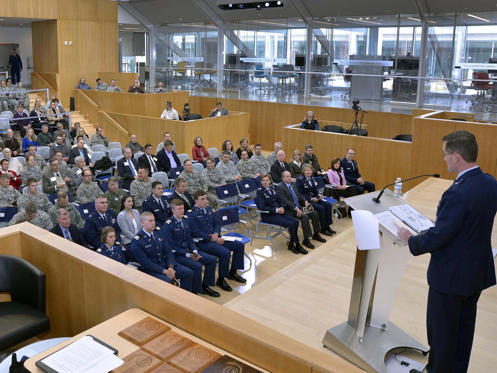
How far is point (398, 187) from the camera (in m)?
5.430
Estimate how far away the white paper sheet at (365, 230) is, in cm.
294.9
